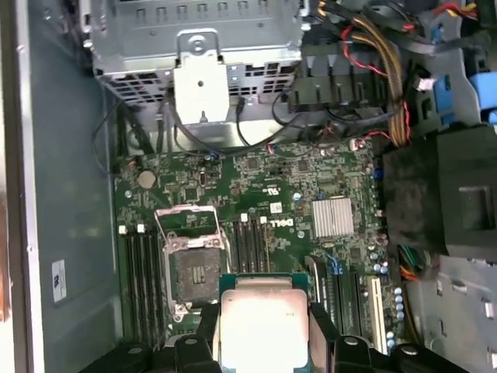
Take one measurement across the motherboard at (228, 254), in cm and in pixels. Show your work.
Physical size: about 30.7 cm
Edge pixels: (119, 261), (385, 245)
Size in the image = sqrt((385 - 119)^2 + (261 - 245)^2) = 266 px
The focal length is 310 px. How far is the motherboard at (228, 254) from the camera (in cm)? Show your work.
Depth = focal length * physical size / size in the image = 310 * 30.7 / 266 = 35.8 cm
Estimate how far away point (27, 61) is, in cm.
21.1
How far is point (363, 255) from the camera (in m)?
0.357
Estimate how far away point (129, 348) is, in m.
0.101
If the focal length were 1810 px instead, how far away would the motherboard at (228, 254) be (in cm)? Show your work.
Depth = focal length * physical size / size in the image = 1810 * 30.7 / 266 = 208.9 cm
